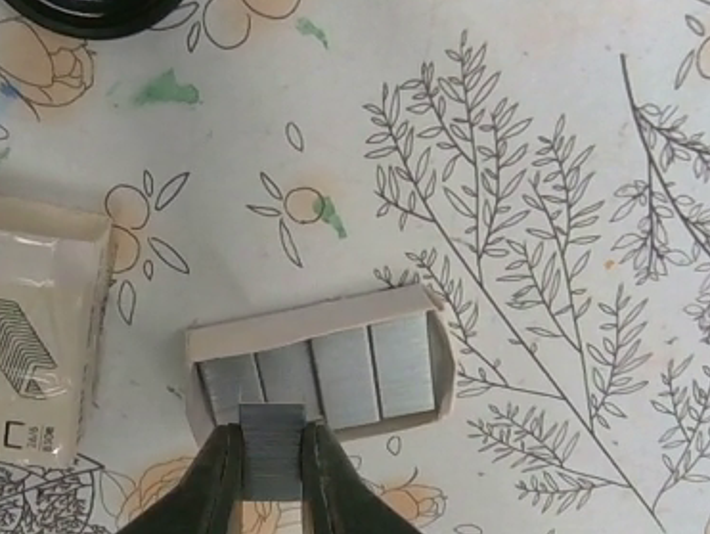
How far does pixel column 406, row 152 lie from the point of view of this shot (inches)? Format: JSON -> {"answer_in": 6.2}
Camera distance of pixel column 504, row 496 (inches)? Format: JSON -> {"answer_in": 8.1}
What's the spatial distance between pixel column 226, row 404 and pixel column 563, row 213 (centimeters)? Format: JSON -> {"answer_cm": 8.6}
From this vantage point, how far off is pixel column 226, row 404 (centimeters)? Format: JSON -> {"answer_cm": 16.8}
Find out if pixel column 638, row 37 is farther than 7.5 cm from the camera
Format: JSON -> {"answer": true}
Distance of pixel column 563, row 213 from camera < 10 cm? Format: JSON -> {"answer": false}
